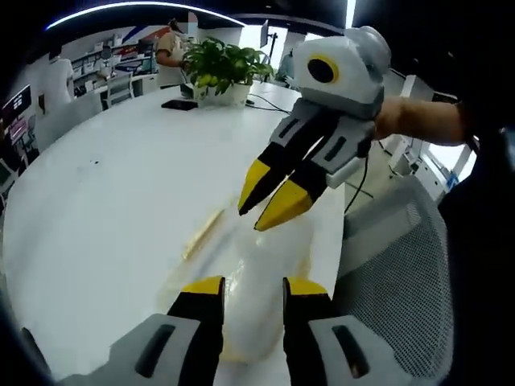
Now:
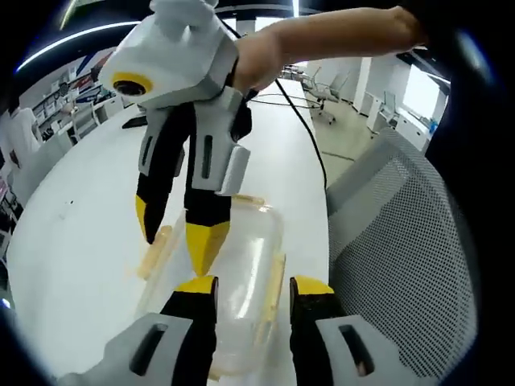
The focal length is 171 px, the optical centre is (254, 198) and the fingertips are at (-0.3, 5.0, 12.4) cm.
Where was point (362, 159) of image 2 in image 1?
[383, 198]
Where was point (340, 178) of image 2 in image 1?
[361, 208]
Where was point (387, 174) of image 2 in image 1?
[401, 216]
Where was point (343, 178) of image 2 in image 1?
[362, 209]
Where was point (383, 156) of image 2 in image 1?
[401, 200]
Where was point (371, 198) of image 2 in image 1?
[383, 233]
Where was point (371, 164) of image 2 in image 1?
[389, 204]
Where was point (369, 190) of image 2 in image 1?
[384, 225]
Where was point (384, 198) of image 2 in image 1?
[394, 236]
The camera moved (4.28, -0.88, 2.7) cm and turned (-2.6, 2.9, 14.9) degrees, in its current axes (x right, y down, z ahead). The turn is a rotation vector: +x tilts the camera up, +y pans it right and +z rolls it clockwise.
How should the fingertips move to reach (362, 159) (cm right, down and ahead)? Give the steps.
Match in image 1: (383, 198)
Lens distortion: too large to triangulate
Estimated depth ≈ 22.8 cm
Right of the camera ≈ 17.2 cm
Down from the camera ≈ -6.2 cm
From the fingertips = (right, down, depth) - fingertips = (17.2, -6.2, 22.8) - (-0.3, 5.0, 12.4) = (17.5, -11.2, 10.4) cm
Between the fingers? no
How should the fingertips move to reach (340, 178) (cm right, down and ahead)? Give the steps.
Match in image 1: (361, 208)
Lens distortion: too large to triangulate
Estimated depth ≈ 27.7 cm
Right of the camera ≈ 15.4 cm
Down from the camera ≈ -3.7 cm
From the fingertips = (right, down, depth) - fingertips = (15.4, -3.7, 27.7) - (-0.3, 5.0, 12.4) = (15.7, -8.7, 15.3) cm
Between the fingers? no
